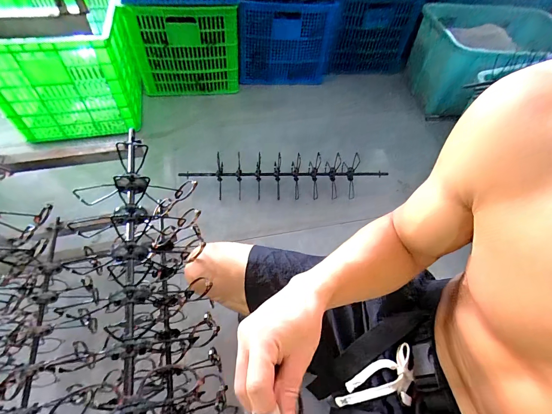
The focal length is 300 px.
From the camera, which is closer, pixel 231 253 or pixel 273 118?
pixel 231 253

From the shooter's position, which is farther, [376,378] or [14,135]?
[14,135]

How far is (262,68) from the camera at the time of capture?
84.61 inches

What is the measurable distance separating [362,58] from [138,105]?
5.591ft

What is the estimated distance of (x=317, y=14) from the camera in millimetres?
1925

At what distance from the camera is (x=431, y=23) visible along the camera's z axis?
1406mm

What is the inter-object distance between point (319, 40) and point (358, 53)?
373mm

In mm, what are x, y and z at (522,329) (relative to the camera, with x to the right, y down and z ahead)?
(199, 99, 239)

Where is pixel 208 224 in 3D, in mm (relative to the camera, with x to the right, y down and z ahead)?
(-248, 64, 1085)

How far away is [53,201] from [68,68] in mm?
500

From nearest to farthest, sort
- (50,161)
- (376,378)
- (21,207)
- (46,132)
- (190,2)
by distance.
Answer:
(376,378) < (50,161) < (21,207) < (46,132) < (190,2)

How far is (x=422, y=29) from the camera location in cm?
142.3

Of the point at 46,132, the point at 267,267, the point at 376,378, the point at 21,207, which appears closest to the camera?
the point at 376,378

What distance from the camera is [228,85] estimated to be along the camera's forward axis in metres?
1.932

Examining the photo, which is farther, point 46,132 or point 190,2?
point 190,2

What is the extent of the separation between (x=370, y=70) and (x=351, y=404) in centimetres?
245.8

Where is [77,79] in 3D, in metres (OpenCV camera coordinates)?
(-0.763, -0.488, 1.132)

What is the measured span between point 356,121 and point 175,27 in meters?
1.160

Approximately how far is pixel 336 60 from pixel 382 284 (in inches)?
82.41

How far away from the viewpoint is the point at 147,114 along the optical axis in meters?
1.548

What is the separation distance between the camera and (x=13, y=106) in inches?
44.65

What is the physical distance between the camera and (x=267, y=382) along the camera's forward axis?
0.231 meters

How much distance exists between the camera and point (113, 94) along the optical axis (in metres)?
1.246
